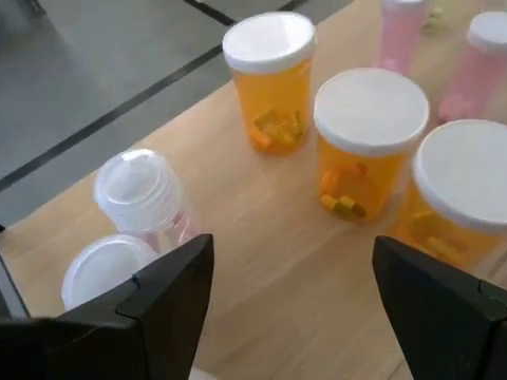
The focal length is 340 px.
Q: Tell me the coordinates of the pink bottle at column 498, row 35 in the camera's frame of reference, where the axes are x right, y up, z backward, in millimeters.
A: 111, 76, -164
